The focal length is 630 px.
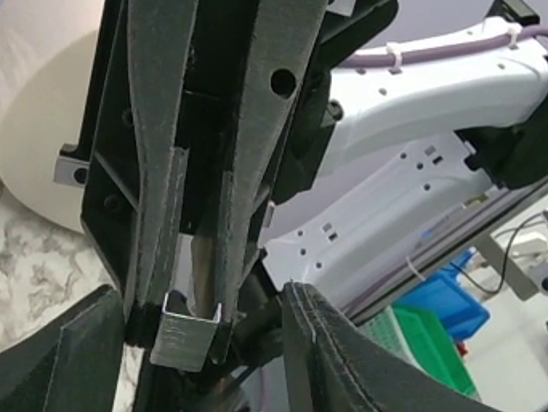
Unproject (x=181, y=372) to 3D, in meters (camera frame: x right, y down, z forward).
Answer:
(-0.087, 0.157, 0.585)

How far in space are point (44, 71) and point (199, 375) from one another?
0.31 m

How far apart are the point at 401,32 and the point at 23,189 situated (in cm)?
47.9

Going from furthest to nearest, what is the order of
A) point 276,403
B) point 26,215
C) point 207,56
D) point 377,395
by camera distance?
point 276,403, point 26,215, point 207,56, point 377,395

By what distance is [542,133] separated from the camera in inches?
17.76

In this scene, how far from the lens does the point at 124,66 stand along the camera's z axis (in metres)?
0.19

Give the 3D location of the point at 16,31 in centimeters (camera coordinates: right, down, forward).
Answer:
(-22.2, -15.0, 52.8)

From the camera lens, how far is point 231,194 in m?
0.17

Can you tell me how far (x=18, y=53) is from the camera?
50.8 centimetres

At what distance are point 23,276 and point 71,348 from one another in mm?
459

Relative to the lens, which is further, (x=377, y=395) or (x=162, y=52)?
(x=162, y=52)

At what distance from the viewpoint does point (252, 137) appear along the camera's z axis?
0.17 meters

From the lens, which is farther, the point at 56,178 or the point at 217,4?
the point at 56,178

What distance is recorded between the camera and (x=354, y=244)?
0.52 metres

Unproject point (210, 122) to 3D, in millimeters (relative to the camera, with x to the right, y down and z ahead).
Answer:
(-20, -26, 198)

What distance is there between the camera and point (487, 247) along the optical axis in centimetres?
100.0

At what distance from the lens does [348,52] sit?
1.064 ft

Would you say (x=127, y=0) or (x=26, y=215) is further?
(x=26, y=215)

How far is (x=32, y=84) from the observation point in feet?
1.55

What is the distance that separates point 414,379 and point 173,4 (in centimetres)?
13.1

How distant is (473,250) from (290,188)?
0.75m

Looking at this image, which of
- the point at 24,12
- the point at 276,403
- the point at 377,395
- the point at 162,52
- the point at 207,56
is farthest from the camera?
the point at 276,403
